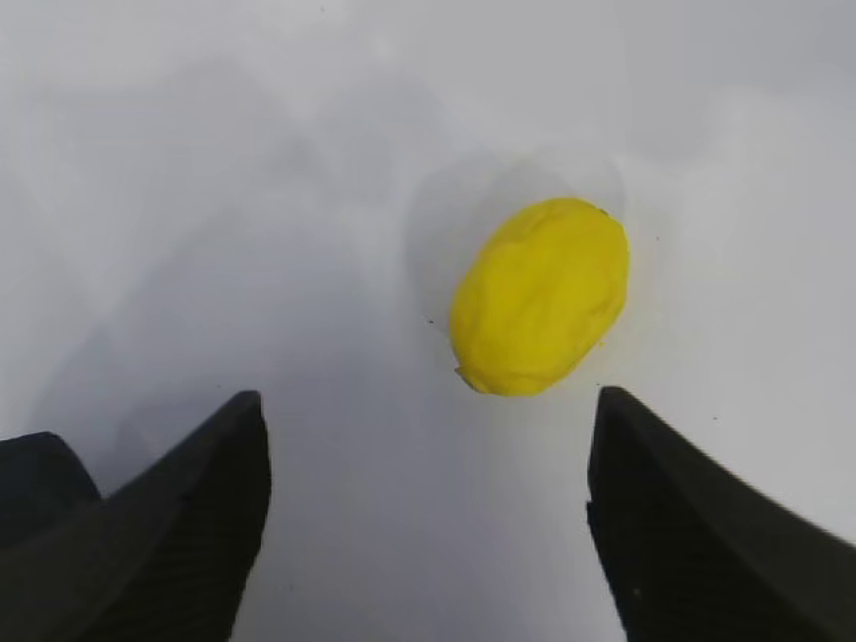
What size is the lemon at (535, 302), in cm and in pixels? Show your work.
Actual size: about 6.9 cm
Endpoints: (472, 387), (603, 211)
Size in pixels = sqrt((603 - 472)^2 + (387 - 211)^2) = 219 px
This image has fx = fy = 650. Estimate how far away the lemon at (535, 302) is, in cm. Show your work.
Distance from the camera = focal length * actual size / size in pixels = 650 * 6.9 / 219 = 20.5 cm
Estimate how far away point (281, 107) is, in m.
0.292
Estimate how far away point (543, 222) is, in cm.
20.2
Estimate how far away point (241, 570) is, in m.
0.106
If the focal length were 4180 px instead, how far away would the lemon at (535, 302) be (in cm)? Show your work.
Distance from the camera = focal length * actual size / size in pixels = 4180 * 6.9 / 219 = 131.7 cm
